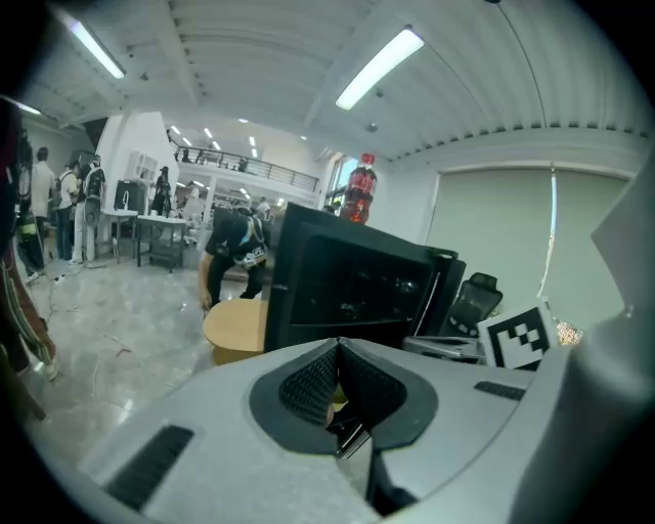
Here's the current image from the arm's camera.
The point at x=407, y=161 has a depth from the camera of 2.35 m.
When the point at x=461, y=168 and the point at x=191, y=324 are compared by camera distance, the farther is the point at x=461, y=168.
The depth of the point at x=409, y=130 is 1.71 m.
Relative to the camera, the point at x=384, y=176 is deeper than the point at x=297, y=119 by 0.98 m.
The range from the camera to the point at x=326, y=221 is 0.20 m.
